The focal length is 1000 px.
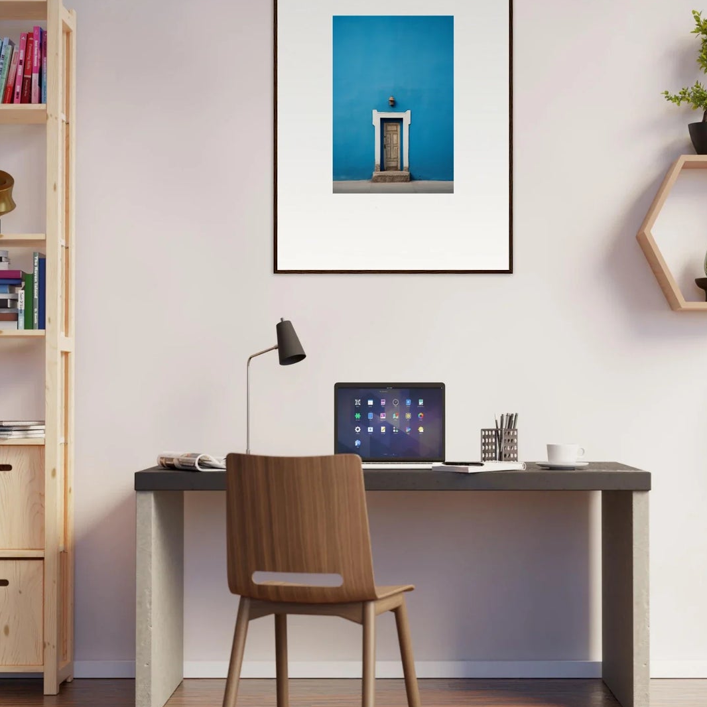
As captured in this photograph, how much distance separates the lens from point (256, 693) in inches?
135

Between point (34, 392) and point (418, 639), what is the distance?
167 cm

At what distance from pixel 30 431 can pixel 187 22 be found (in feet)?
5.25

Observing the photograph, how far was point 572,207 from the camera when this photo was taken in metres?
3.68

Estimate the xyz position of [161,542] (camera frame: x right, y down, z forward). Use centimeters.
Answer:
(-61, 60, 324)

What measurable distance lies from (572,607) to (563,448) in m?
0.77

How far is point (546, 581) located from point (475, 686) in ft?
1.50

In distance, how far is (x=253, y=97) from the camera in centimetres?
373

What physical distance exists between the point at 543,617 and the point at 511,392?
2.71 feet

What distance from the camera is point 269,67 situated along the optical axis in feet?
12.2

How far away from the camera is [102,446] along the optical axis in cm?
372

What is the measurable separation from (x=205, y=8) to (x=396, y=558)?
215cm

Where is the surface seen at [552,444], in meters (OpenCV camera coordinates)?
(0.68, 0.31, 3.41)

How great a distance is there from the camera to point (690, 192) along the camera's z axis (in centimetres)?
367

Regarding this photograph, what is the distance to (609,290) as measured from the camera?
367 centimetres

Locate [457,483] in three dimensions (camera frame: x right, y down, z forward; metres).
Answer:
(0.32, 0.40, 3.08)

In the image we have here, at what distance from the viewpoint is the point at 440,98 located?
370cm

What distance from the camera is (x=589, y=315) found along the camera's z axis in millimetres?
3668
